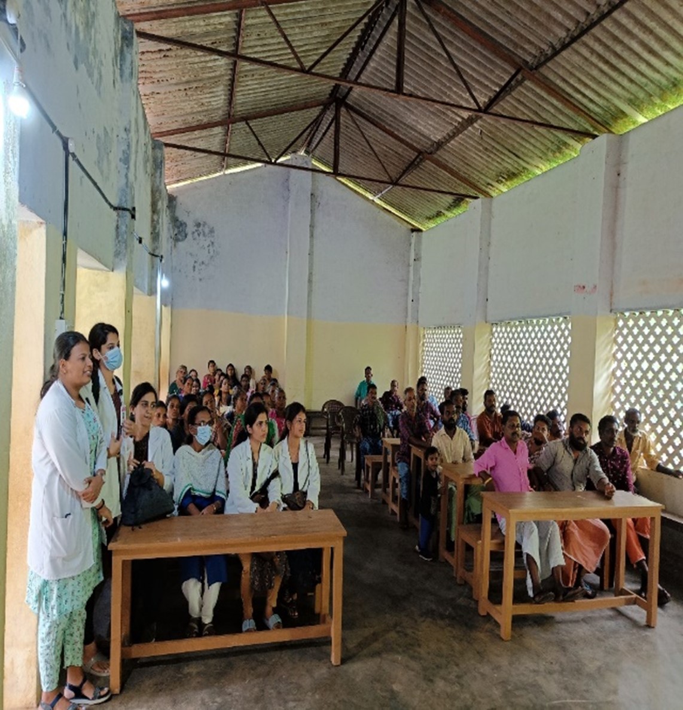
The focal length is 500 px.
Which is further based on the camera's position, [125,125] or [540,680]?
[125,125]

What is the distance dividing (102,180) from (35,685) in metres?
3.17

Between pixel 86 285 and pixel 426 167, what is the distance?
591 cm

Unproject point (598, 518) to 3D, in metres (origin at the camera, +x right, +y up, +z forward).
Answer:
(1.72, -1.10, 3.35)

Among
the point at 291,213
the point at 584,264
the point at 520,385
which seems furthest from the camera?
the point at 291,213

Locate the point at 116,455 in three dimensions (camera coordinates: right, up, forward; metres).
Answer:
(-1.18, -0.52, 2.62)

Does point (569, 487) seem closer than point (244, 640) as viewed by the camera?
No

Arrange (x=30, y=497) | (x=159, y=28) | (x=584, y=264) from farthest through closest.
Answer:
(x=584, y=264) > (x=159, y=28) > (x=30, y=497)

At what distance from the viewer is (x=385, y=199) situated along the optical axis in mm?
10242

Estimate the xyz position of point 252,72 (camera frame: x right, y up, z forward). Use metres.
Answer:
(-1.06, 3.36, 5.94)

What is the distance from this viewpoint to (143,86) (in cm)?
547

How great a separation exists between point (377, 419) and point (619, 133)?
162 inches

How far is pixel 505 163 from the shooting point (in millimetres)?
7008

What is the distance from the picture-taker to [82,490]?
87.9 inches

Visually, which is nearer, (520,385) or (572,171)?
(572,171)

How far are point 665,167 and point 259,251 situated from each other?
7.14 metres

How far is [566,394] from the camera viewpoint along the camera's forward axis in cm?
603

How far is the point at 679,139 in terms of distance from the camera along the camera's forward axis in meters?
4.48

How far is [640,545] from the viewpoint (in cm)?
400

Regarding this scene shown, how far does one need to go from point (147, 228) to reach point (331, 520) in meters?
5.01

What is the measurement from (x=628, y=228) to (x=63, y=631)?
223 inches

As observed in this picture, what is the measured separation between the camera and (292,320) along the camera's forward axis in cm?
998

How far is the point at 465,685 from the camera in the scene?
2650 millimetres
